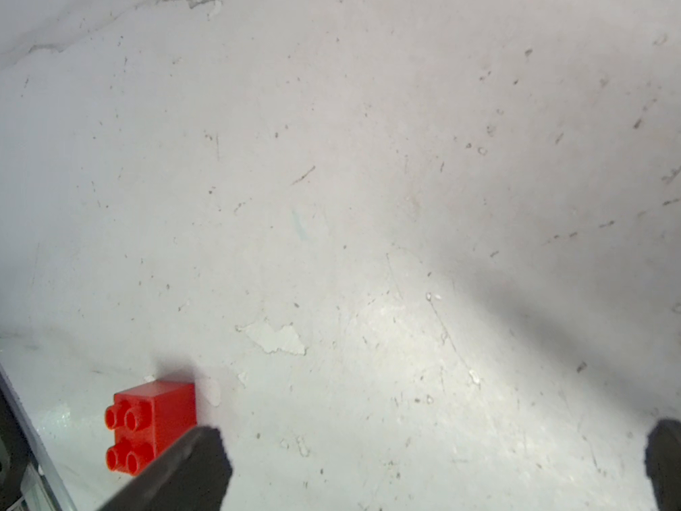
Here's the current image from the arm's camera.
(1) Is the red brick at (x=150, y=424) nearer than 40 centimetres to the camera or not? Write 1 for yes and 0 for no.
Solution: 1
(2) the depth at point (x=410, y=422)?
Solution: It's 16 centimetres away.
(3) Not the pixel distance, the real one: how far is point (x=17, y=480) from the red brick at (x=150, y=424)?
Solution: About 19 centimetres.
